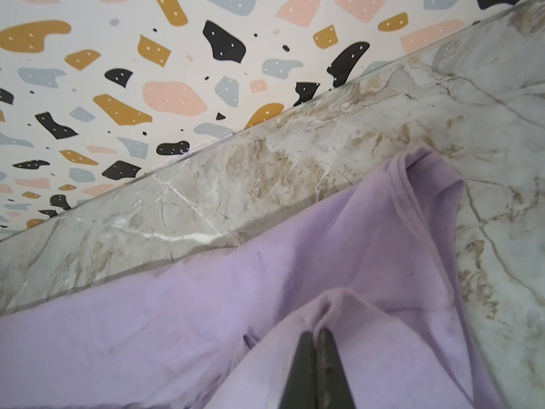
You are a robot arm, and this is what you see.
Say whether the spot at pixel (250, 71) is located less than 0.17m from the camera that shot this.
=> nope
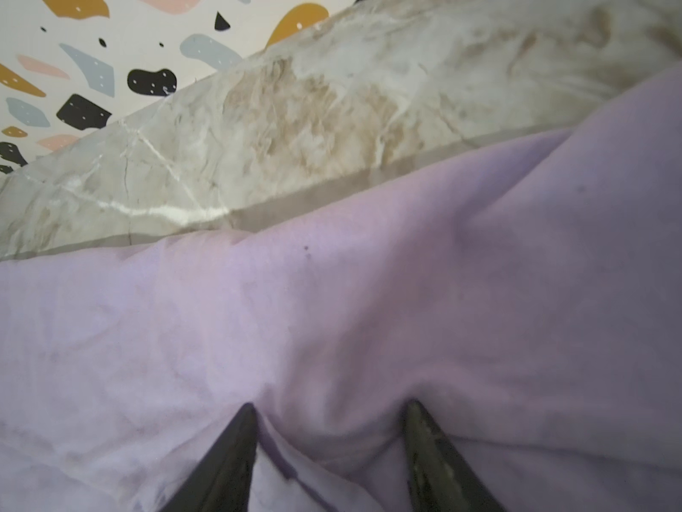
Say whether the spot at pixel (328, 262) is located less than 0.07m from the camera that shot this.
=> nope
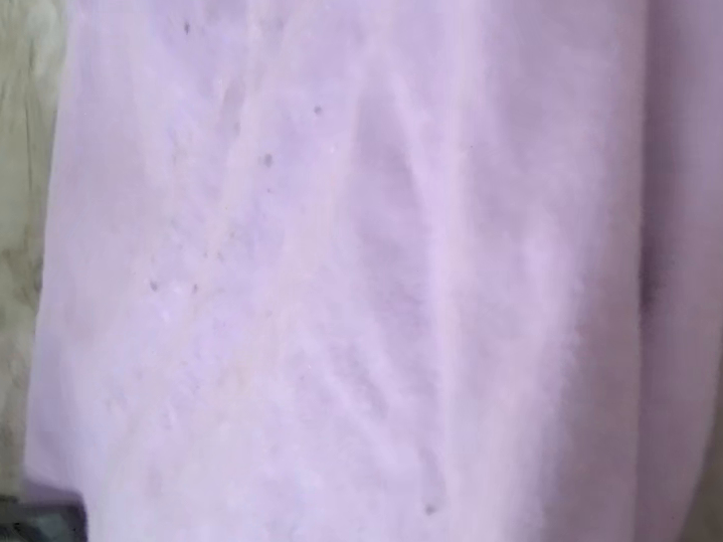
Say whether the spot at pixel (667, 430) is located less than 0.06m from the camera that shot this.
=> nope
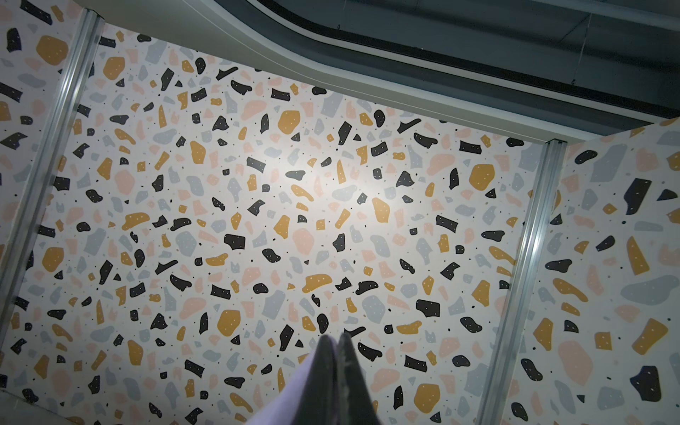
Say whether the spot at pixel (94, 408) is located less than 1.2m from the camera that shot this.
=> yep
